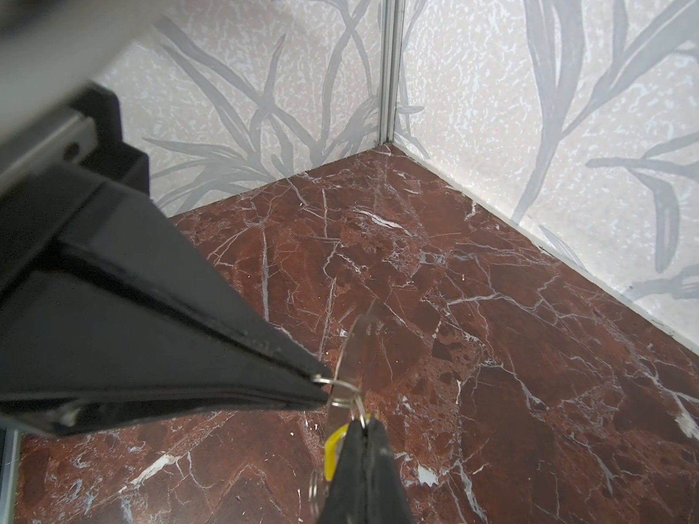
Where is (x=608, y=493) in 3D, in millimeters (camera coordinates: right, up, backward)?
(249, -208, -271)

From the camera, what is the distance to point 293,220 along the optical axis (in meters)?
0.55

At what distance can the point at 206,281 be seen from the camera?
3.13 inches

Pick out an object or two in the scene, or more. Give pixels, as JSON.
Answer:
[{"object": "keyring", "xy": [352, 349]}]

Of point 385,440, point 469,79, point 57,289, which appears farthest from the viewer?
point 469,79

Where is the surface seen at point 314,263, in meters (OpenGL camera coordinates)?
(-0.055, -0.002, -0.477)

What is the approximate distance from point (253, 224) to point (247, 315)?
48.7 centimetres

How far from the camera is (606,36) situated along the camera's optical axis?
14.09 inches

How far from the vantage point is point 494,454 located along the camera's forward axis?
0.30m

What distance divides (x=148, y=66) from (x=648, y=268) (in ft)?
2.64

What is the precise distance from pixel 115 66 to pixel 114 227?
56.4cm

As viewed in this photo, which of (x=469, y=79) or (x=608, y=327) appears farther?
(x=469, y=79)

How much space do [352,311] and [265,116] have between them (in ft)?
1.42

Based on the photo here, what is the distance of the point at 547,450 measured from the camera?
0.29m

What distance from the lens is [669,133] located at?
34.0cm

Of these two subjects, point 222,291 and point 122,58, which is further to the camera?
point 122,58

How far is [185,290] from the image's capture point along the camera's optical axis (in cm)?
7.5

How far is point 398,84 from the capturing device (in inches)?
27.17
